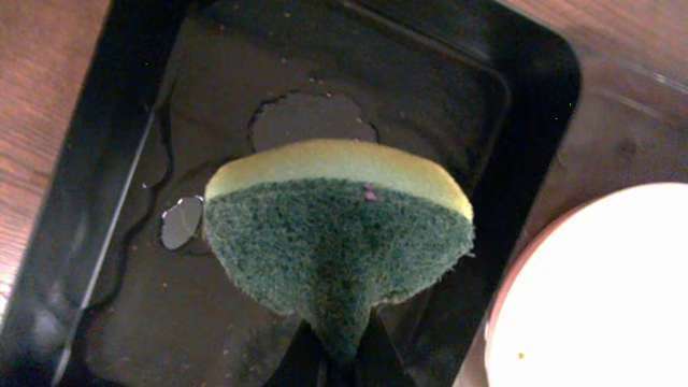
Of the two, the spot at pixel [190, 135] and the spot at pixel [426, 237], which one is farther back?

The spot at pixel [190, 135]

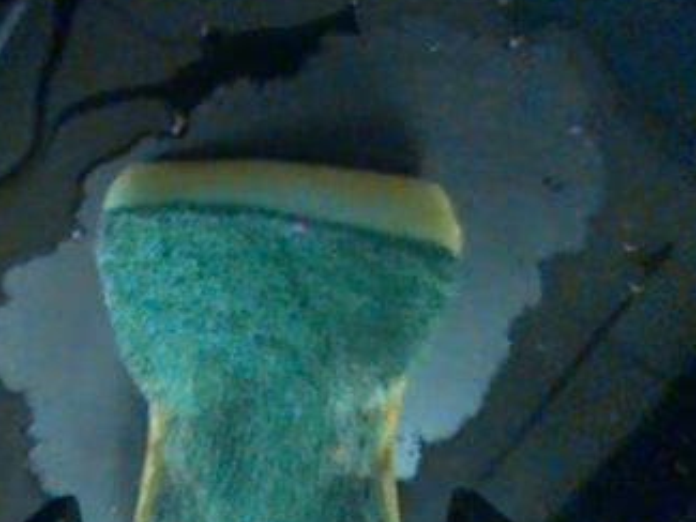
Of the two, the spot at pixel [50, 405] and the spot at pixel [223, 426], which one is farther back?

The spot at pixel [50, 405]

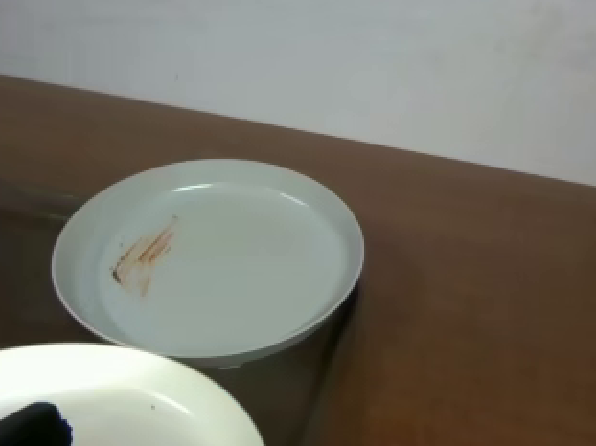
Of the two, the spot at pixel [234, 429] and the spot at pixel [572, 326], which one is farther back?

The spot at pixel [572, 326]

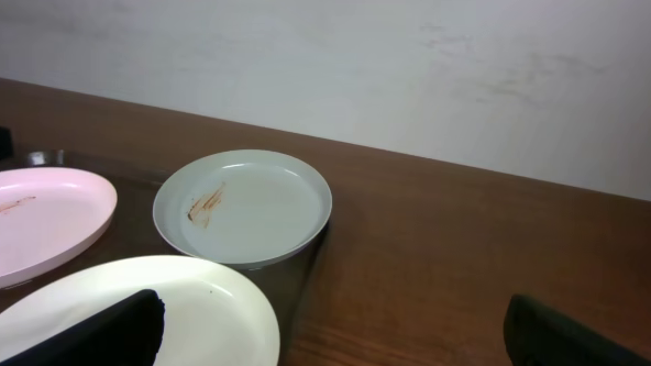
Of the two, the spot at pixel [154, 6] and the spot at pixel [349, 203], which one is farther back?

The spot at pixel [154, 6]

